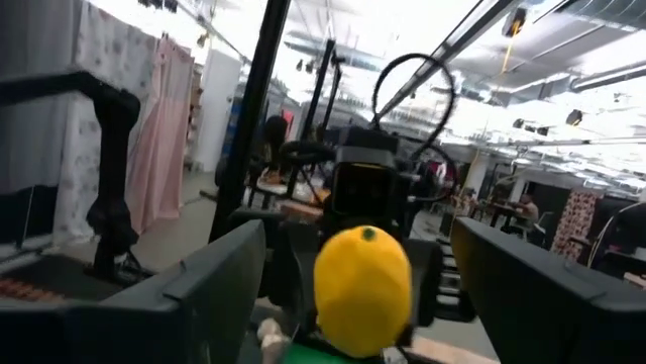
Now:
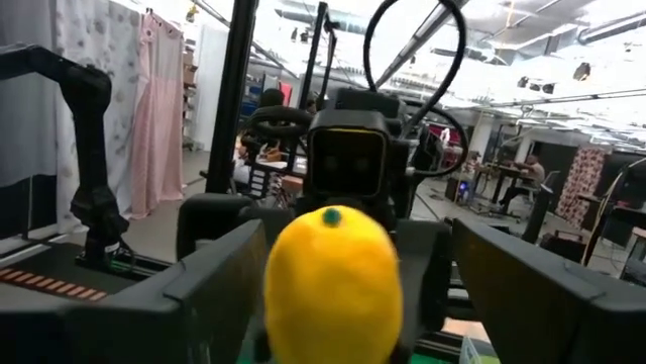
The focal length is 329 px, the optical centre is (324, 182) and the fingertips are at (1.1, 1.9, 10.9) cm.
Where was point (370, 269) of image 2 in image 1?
[394, 271]
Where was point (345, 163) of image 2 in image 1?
[361, 190]
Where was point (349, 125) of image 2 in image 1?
[367, 162]
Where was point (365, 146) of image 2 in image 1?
[378, 178]
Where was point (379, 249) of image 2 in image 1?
[399, 257]
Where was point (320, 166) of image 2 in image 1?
[342, 192]
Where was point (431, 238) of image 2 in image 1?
[427, 253]
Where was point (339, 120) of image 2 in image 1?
[359, 157]
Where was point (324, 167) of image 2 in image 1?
[345, 193]
